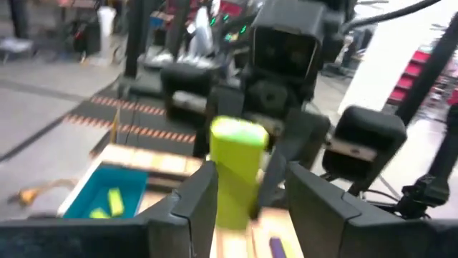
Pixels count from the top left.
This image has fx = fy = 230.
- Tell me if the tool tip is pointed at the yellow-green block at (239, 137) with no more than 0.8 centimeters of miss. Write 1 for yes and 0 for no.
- 0
